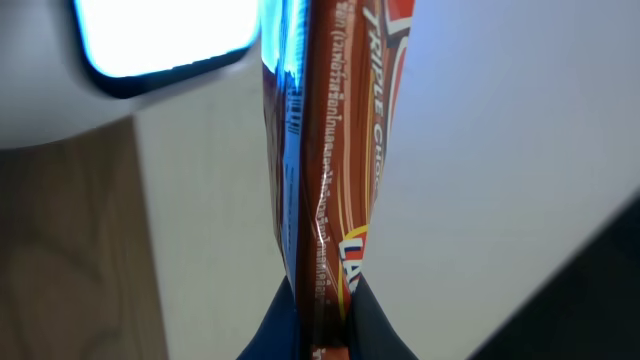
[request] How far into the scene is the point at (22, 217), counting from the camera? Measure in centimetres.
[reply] about 15.2 centimetres
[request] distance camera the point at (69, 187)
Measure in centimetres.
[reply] about 17.8 centimetres
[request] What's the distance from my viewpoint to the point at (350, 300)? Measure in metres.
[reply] about 0.074 metres
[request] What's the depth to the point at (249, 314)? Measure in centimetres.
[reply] about 32.7 centimetres
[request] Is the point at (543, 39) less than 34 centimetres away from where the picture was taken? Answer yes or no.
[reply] yes
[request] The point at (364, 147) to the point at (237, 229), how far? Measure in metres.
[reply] about 0.208 metres
